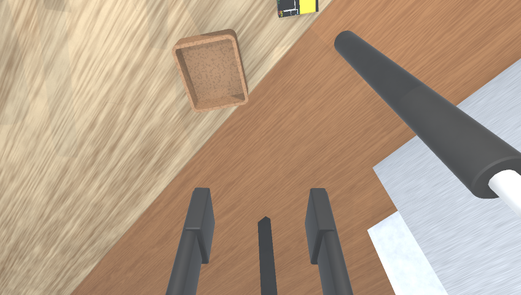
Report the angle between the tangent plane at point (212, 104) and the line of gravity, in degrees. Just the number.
0
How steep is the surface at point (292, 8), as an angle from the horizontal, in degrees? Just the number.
0
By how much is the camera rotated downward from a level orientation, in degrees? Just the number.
55
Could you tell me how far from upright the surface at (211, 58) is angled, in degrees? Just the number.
90
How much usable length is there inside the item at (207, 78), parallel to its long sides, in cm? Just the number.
7
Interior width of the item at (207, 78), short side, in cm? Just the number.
6
